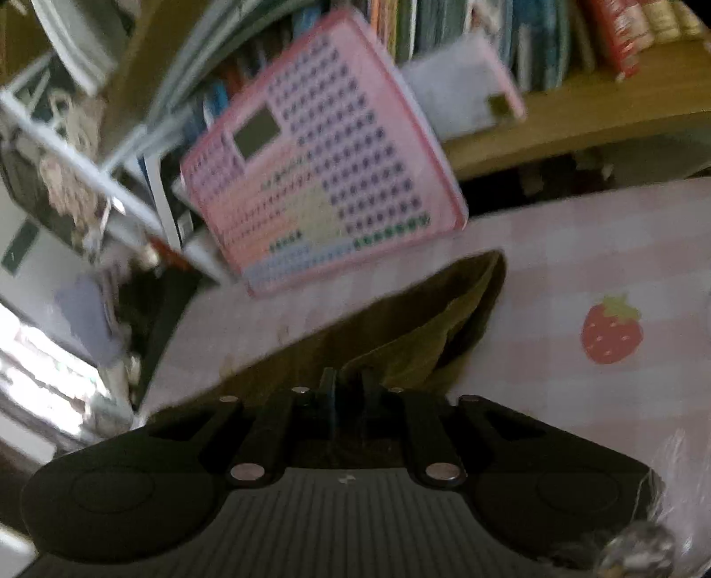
| camera-nearest of the spot at pixel (415,18) and the spot at pixel (128,393) | the spot at pixel (415,18) |
| the spot at pixel (510,131) distance from the spot at pixel (128,393) | 0.849 meters |
| farther target (the spot at pixel (175,392), the spot at pixel (482,387)) | the spot at pixel (175,392) |
| the spot at pixel (510,131) distance to camera | 0.213 meters |
